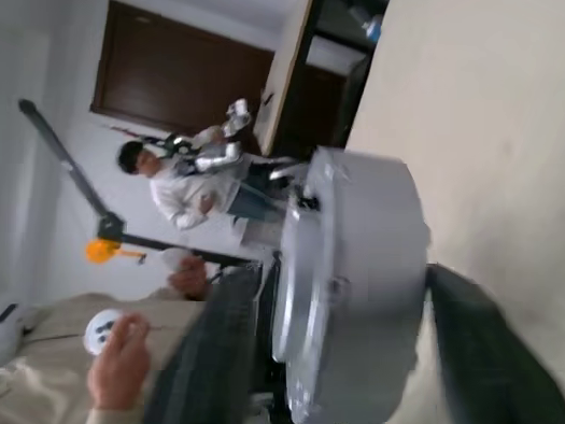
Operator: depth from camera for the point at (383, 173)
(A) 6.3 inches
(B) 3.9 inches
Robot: B
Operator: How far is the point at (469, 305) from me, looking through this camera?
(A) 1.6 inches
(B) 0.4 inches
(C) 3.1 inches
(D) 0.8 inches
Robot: C
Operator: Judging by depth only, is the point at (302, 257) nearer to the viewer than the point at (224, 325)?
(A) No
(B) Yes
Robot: A
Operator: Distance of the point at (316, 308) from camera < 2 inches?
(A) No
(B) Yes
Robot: A
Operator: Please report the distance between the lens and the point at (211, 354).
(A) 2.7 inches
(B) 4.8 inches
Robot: A
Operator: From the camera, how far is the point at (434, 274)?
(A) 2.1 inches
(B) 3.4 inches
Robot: B
